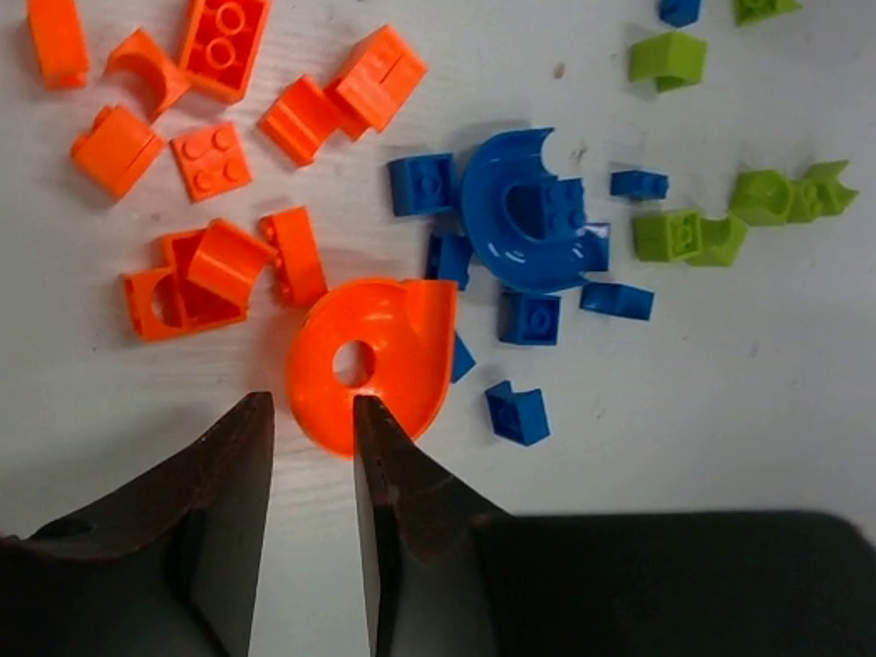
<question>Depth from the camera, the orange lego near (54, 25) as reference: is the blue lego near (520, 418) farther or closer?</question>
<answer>Farther</answer>
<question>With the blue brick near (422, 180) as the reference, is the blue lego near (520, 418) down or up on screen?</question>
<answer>Down</answer>
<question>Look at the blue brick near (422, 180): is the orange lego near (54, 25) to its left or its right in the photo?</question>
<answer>Left</answer>
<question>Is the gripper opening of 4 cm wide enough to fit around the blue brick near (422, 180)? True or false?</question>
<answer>True</answer>
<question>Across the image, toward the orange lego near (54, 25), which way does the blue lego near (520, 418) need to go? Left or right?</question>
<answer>Left</answer>
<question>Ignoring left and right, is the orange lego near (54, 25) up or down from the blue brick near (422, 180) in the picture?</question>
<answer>Up</answer>
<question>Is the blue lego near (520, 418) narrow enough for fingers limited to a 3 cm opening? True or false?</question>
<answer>True</answer>
